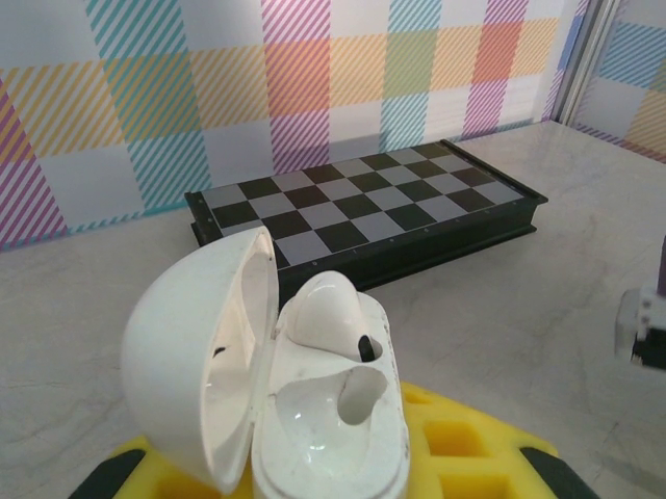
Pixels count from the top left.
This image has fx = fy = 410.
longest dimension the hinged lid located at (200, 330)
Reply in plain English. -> It's 3.3 cm long.
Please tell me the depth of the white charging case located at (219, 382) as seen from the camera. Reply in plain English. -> It's about 5.9 cm away.
